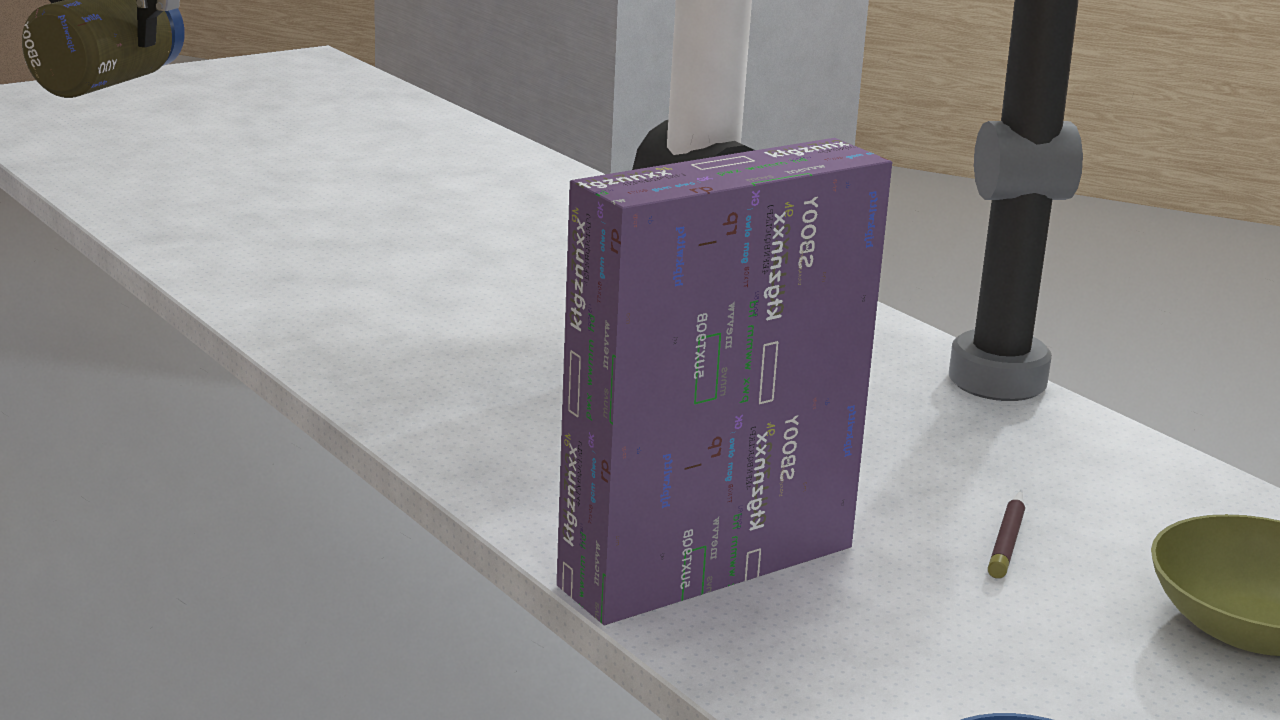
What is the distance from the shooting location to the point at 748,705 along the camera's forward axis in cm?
111.2

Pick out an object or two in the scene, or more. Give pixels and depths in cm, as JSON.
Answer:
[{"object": "jar", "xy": [95, 45], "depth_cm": 117.3}]

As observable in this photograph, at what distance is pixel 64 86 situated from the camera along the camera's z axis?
1.186m

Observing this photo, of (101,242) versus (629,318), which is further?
(101,242)

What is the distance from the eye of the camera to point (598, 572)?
117.9 cm

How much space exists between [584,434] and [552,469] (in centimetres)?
23.3

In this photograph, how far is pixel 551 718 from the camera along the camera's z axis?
2.185 m

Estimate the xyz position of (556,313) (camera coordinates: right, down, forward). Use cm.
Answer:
(-7.6, -4.2, 167.6)

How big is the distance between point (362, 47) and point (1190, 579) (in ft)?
12.299

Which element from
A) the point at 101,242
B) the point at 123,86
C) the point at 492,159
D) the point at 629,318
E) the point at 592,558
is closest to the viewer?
the point at 629,318

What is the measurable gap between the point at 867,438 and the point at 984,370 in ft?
0.454

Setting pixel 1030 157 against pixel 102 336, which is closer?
pixel 1030 157

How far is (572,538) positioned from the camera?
3.933 feet

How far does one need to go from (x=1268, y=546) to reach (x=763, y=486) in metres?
0.359

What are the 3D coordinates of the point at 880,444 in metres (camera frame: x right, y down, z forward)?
(0.191, 0.067, 1.454)

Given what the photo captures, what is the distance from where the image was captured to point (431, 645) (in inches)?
91.29

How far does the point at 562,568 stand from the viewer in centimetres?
121.8

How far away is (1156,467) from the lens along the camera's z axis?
1439 mm
